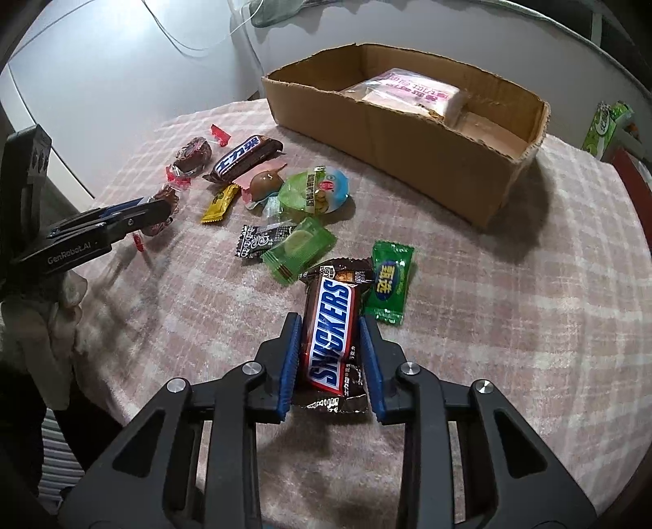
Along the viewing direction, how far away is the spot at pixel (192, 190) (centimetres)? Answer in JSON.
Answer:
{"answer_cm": 22.9}
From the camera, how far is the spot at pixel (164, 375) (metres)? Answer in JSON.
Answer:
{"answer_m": 0.131}
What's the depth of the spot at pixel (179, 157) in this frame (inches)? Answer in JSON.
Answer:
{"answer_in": 9.0}
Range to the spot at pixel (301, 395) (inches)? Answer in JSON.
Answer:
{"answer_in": 3.7}
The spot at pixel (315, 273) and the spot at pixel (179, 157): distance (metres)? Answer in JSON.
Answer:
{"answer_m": 0.220}
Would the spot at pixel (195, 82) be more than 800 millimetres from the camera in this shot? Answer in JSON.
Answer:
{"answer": false}
